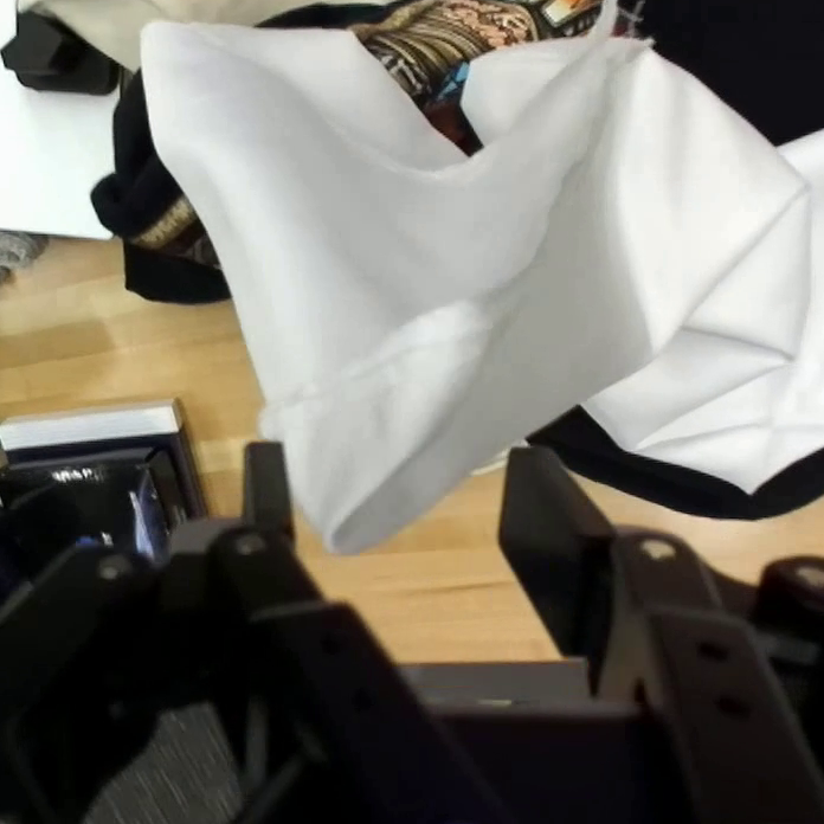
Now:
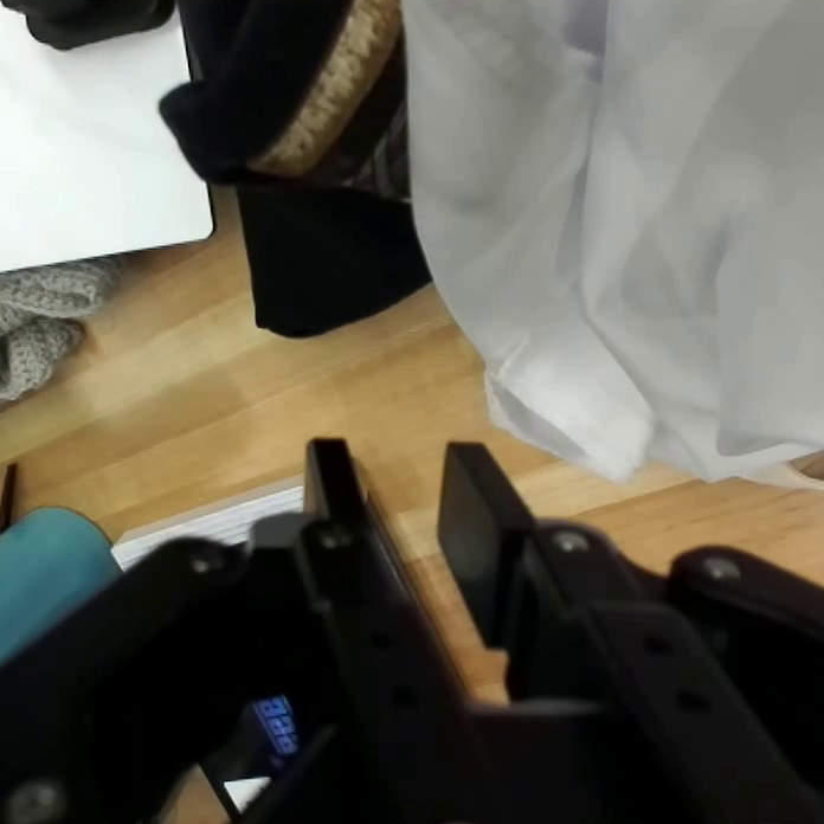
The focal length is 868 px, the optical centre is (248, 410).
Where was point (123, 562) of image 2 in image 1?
[3, 440]
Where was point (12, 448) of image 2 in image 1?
out of view
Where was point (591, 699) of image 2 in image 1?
on the gripper
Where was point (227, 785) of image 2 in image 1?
hidden
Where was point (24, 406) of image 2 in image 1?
out of view
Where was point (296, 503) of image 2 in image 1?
[133, 422]
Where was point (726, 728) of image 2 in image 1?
on the gripper
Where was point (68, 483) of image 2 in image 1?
out of view
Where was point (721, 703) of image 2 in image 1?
on the gripper
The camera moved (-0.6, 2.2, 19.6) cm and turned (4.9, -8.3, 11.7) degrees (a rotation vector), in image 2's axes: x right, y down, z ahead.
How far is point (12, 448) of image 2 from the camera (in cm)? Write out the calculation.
Same point in image 1: out of view, so can't triangulate
Depth by eye ~ 49.0 cm
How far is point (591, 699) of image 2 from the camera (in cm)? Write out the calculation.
Same point in image 1: it moves with the camera, so can't triangulate
Depth by eye ~ 9.8 cm
